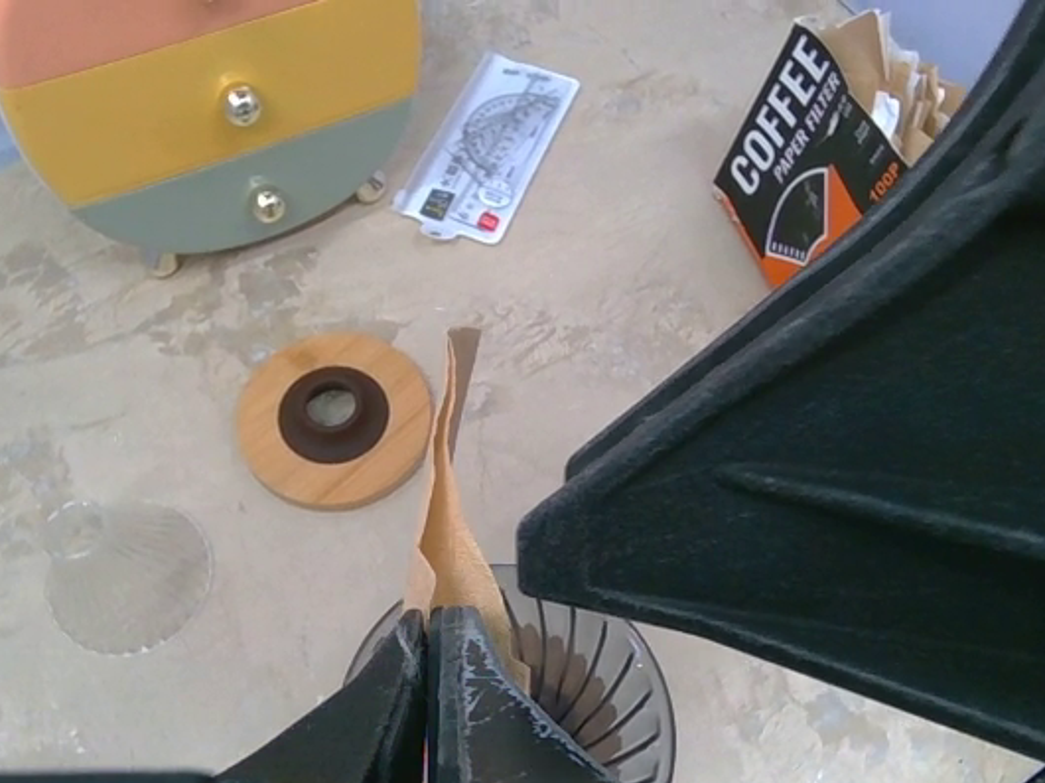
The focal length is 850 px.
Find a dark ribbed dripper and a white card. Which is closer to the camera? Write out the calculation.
Dark ribbed dripper: at (592, 679), depth ≈ 30.1 cm
White card: at (489, 150), depth ≈ 63.0 cm
Compare the depths: 30.1 < 63.0
Answer: dark ribbed dripper
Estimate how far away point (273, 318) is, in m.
0.565
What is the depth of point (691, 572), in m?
0.116
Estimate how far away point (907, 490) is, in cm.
10.0
